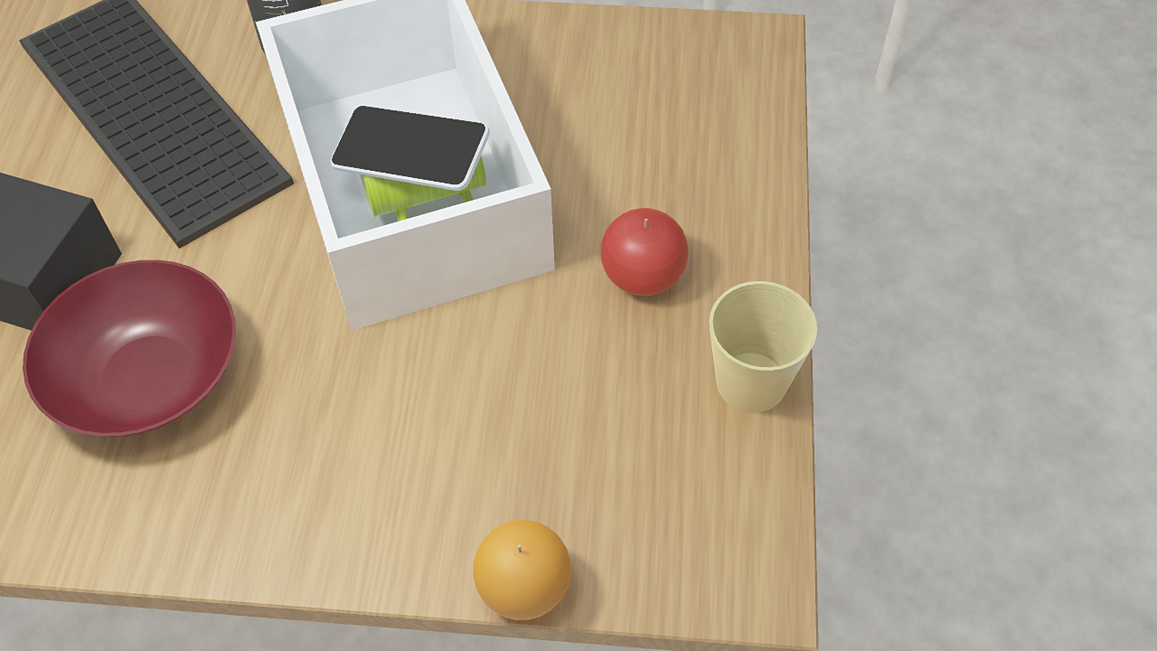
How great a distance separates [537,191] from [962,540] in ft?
3.735

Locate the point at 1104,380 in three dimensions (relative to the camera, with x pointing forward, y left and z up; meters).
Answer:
(2.068, -0.882, -0.092)

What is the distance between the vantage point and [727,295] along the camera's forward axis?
1.049 m

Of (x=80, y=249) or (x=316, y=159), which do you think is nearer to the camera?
(x=80, y=249)

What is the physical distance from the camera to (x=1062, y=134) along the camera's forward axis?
7.789 ft

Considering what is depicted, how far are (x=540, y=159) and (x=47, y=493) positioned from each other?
0.558m

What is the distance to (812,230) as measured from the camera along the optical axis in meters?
2.252

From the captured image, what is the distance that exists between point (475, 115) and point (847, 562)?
38.95 inches

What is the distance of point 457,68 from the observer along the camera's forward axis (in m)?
1.314

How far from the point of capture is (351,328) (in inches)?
44.94

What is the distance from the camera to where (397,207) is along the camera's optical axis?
1167 mm

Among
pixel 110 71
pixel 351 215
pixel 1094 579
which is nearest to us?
pixel 351 215

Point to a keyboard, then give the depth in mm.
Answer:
[156, 117], 1273 mm

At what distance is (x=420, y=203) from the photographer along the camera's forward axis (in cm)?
118.1

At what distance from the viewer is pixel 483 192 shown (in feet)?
4.038

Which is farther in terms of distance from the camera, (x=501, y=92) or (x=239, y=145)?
(x=239, y=145)

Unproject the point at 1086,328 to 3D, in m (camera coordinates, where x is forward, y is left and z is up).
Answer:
(2.126, -0.877, -0.005)

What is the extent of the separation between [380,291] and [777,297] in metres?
0.354

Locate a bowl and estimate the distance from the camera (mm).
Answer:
(129,348), 1131 mm
